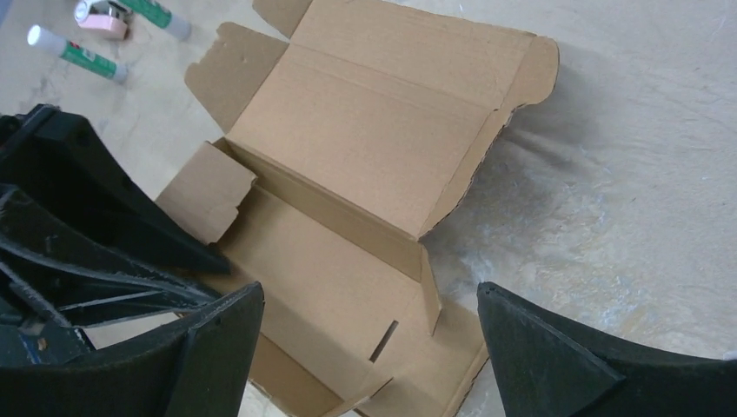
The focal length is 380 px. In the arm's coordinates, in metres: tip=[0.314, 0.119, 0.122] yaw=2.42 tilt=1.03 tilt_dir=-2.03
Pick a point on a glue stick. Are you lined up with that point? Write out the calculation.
Glue stick: at (44, 39)
Going straight down, the gripper lands at: (428, 279)
Gap right in the picture ≈ -0.352 m
Gap up in the picture ≈ 0.223 m
Picture right, in the arm's axes = (cos(yaw), sin(yaw)) = (cos(2.42), sin(2.42)) = (-0.751, 0.661)
Picture up, in the arm's axes = (-sin(yaw), cos(yaw)) = (-0.661, -0.751)
Move = gap right × picture right + gap up × picture up = -0.352 × (-0.751, 0.661) + 0.223 × (-0.661, -0.751) = (0.117, -0.400) m
Target = tip + move = (0.314, 0.119) + (0.117, -0.400) = (0.431, -0.281) m
Distance to move = √(0.117² + (-0.400)²) = 0.417 m
Lined up (within 0.02 m)? 0.417 ≥ 0.02, so no
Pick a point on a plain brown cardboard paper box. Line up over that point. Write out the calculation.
Plain brown cardboard paper box: at (361, 113)
Going straight down, the gripper lands at: (428, 279)
Gap right in the picture ≈ -0.031 m
Gap up in the picture ≈ 0.099 m
Picture right, in the arm's axes = (cos(yaw), sin(yaw)) = (cos(2.42), sin(2.42)) = (-0.751, 0.661)
Picture up, in the arm's axes = (-sin(yaw), cos(yaw)) = (-0.661, -0.751)
Move = gap right × picture right + gap up × picture up = -0.031 × (-0.751, 0.661) + 0.099 × (-0.661, -0.751) = (-0.042, -0.095) m
Target = tip + move = (0.314, 0.119) + (-0.042, -0.095) = (0.272, 0.024) m
Distance to move = √((-0.042)² + (-0.095)²) = 0.104 m
Lined up to begin with (within 0.02 m)? 0.104 ≥ 0.02, so no
